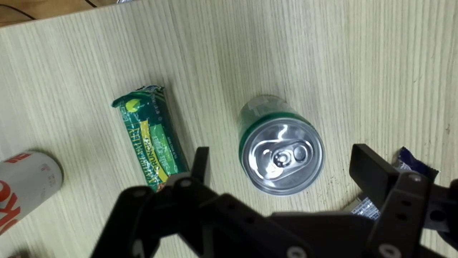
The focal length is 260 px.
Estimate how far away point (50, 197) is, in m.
0.30
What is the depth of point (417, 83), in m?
0.25
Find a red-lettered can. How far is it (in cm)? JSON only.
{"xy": [28, 189], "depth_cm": 24.0}
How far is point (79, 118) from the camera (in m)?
0.27
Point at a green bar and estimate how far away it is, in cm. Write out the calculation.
Position in the image: (152, 139)
Edges: (134, 90), (172, 174)
Apparent size = sqrt((172 - 134)**2 + (174 - 90)**2) = 92 px
Actual size ~ 8.9 cm
Distance from the camera = focal length * actual size / apparent size = 260 * 8.9 / 92 = 25.2 cm
